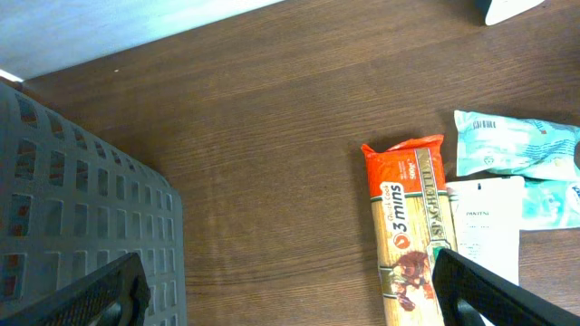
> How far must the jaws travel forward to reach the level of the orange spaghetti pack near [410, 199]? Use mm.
about 202 mm
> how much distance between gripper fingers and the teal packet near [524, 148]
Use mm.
about 343 mm
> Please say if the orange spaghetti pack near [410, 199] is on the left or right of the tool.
right
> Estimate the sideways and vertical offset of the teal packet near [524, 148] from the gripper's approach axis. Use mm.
255 mm right, then 52 mm down
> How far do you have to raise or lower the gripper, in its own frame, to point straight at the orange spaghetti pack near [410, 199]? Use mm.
106 mm down
